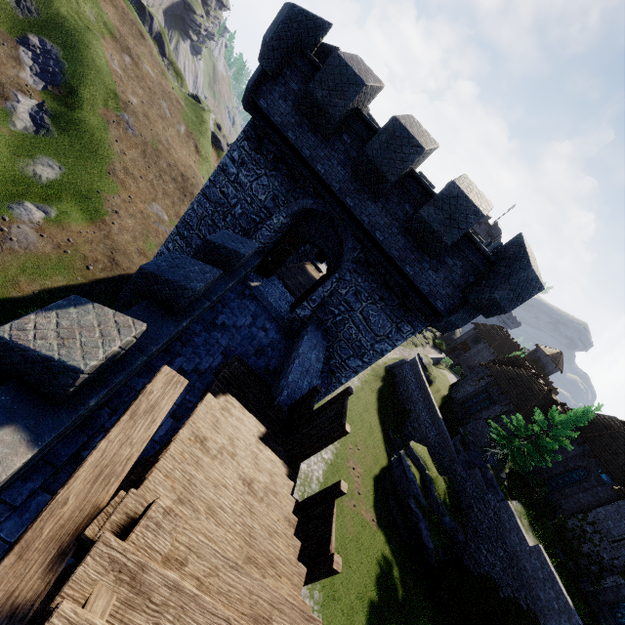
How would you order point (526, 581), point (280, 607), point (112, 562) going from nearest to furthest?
point (112, 562)
point (280, 607)
point (526, 581)

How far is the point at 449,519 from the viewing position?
24.4 metres

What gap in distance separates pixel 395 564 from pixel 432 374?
22147 millimetres

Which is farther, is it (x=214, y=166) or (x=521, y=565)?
(x=214, y=166)

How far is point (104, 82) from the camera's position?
29.4 m

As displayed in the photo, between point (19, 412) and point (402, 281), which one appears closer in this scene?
point (19, 412)

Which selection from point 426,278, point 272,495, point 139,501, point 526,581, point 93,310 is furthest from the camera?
point 526,581

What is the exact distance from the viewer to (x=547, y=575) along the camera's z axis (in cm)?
2019

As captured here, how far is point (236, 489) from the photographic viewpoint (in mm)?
3301

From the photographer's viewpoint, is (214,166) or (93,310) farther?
(214,166)

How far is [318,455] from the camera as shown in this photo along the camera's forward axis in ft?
76.4

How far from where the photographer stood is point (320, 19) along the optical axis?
9.40m

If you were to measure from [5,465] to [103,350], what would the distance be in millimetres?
1634

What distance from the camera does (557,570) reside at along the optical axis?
72.3 feet

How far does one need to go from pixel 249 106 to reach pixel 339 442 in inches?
941

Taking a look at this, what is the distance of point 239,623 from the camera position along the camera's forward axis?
1.89m

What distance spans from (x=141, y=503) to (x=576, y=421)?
31.7 m

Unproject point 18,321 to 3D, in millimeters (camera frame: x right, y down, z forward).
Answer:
(-4100, 129, 4352)

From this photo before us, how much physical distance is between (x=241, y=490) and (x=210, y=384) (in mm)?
5065

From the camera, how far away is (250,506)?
329 cm

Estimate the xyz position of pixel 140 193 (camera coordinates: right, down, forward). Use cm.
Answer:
(-1543, -1062, 2797)

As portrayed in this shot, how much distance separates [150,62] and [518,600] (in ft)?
202

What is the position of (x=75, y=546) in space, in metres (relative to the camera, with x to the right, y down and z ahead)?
(-1.39, 1.37, 1.84)
